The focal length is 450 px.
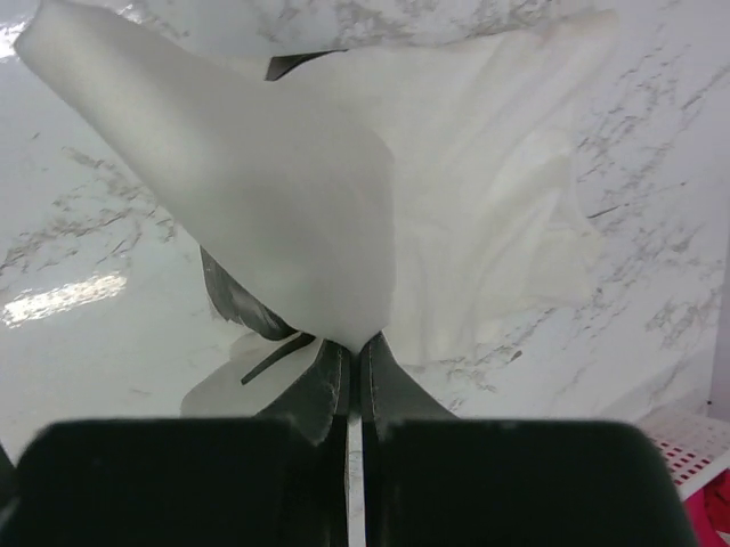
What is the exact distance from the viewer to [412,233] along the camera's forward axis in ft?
1.072

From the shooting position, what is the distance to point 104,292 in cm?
26.5

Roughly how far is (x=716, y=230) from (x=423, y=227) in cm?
39.5

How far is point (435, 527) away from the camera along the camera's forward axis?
0.096 feet

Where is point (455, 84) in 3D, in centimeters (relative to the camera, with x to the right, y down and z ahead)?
(6.4, -13.2, 30.9)

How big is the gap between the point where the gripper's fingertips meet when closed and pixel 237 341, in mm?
179

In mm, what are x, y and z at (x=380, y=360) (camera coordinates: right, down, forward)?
(4, 21, 109)

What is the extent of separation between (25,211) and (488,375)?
0.369m

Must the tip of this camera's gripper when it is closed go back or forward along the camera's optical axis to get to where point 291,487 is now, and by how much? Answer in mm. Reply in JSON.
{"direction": "back", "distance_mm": 110}

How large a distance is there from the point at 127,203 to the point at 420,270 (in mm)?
202

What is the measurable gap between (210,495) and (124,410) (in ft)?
0.996

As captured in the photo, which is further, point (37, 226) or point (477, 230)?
point (477, 230)

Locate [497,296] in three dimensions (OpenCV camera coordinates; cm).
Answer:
(11.8, 2.0, 38.9)

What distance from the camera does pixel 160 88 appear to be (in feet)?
0.488

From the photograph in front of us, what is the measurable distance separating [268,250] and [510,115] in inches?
9.89

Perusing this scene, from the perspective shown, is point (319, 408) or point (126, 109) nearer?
point (319, 408)

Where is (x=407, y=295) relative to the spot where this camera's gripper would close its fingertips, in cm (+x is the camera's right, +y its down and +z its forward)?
(3.6, -0.4, 19.3)

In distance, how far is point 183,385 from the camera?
299 millimetres

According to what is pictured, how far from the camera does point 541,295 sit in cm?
40.6

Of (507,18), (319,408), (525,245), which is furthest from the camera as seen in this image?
(525,245)

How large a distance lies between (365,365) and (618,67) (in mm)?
403

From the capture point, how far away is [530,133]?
34.7 cm

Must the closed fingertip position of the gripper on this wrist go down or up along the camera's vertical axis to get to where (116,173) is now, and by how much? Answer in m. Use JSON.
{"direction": "up", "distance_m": 0.078}

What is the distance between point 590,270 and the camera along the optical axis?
1.326ft

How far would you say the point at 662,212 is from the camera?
45.3cm

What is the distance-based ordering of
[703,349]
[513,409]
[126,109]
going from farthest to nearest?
[703,349] > [513,409] > [126,109]

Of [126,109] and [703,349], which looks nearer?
[126,109]
